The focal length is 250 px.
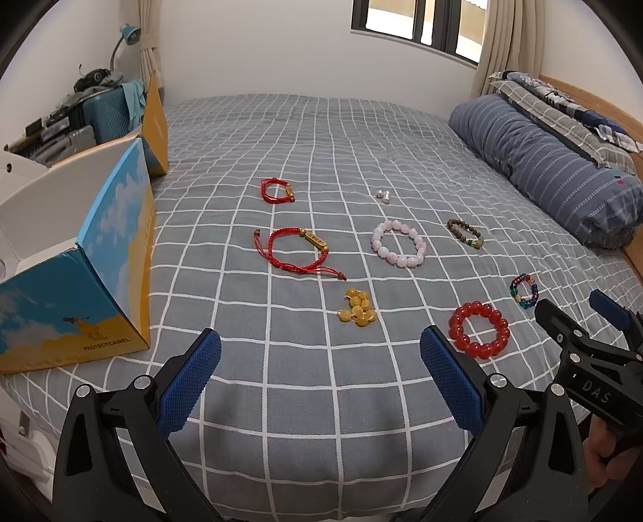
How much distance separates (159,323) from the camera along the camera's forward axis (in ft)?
0.587

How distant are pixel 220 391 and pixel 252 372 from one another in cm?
2.9

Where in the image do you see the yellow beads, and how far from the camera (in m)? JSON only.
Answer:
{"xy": [357, 310], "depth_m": 0.212}

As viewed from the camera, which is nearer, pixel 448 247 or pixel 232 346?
pixel 232 346

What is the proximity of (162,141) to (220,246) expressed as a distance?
0.978 ft

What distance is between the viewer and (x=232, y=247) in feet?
0.841

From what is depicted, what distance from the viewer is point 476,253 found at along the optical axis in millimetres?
291

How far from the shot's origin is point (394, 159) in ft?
1.865

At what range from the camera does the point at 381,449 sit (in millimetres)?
126

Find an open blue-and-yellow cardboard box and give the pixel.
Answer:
(87, 277)

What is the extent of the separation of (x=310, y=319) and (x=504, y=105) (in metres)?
1.068

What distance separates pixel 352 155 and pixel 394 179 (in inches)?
6.15

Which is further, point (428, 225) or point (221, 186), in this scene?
point (221, 186)

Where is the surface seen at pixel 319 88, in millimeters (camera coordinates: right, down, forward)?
(-4, -842, 977)

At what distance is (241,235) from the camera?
10.75 inches

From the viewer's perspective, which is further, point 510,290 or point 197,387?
point 510,290

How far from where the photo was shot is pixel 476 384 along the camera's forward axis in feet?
0.207

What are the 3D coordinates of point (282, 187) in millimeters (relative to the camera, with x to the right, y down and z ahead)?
(-59, -119, 370)

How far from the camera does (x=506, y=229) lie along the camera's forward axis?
1.168ft
